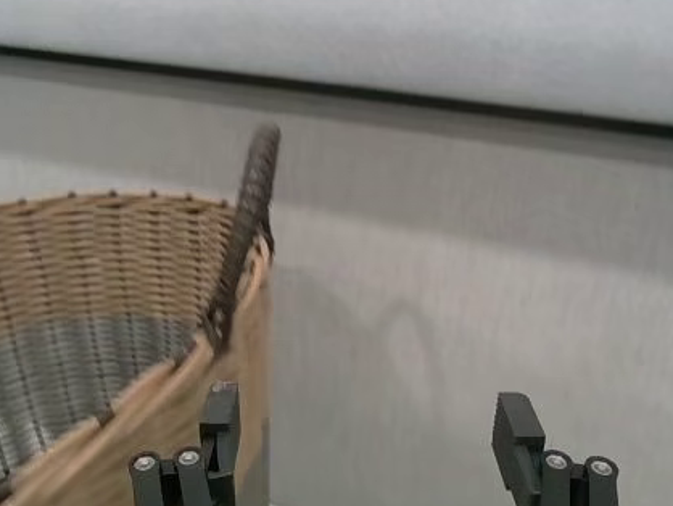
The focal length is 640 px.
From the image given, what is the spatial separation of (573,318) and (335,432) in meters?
0.30

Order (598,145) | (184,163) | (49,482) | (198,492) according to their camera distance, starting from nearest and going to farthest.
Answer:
(198,492)
(49,482)
(598,145)
(184,163)

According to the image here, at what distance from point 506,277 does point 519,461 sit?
0.45 m

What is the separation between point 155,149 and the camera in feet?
2.14

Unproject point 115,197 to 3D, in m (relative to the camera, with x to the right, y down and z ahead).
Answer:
(-0.195, -0.049, 0.555)

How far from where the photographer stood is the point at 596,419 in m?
0.61

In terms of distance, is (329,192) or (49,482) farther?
(329,192)

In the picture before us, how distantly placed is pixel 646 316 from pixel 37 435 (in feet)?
1.85

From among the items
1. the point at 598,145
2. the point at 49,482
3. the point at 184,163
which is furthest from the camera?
the point at 184,163

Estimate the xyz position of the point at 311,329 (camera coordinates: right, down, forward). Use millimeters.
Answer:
(-27, 81, 678)

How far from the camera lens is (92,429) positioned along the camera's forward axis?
9.40 inches

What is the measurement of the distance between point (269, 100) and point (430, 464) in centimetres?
42.3

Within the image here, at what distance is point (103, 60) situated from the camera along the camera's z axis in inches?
23.66

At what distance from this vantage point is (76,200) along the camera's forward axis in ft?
1.81

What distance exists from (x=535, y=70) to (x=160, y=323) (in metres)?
0.39

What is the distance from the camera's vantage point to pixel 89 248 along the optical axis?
567 mm

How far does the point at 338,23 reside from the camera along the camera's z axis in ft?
1.70

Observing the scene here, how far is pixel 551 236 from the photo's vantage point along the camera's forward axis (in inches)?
21.86

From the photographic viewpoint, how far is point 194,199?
0.52 metres

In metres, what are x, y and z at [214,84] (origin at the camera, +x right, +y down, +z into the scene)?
(-0.116, -0.161, 0.602)

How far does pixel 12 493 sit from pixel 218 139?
452mm

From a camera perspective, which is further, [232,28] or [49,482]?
[232,28]

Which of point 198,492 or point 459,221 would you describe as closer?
point 198,492
